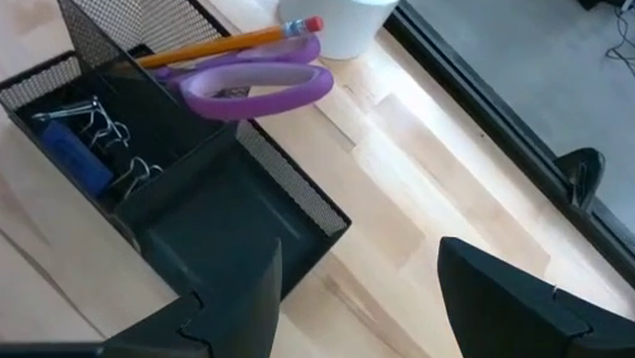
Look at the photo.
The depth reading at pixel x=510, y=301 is seven centimetres.
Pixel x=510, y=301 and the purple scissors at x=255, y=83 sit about sixteen centimetres from each other.
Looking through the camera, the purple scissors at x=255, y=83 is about twenty centimetres away.
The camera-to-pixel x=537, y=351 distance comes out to six centimetres.
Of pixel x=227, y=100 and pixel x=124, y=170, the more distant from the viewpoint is pixel x=124, y=170.
